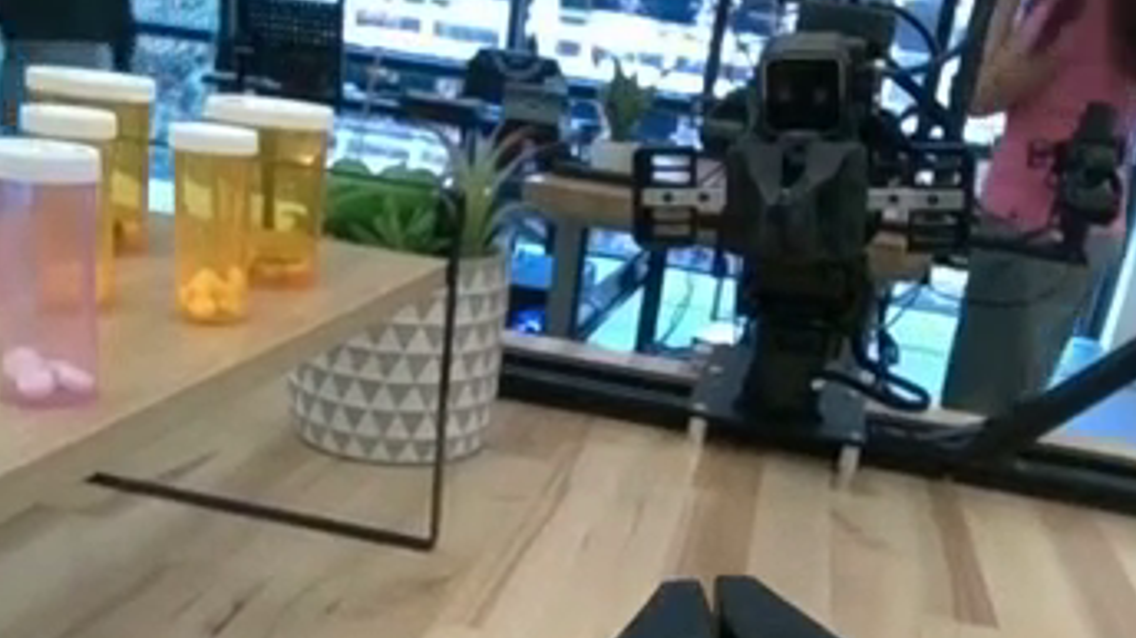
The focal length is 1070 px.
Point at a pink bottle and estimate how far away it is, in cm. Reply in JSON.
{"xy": [37, 170], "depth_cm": 23.8}
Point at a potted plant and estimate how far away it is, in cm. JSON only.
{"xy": [417, 213], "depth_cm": 62.3}
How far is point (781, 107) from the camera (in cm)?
59.1
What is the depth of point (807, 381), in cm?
75.0
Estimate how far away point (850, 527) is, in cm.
64.6
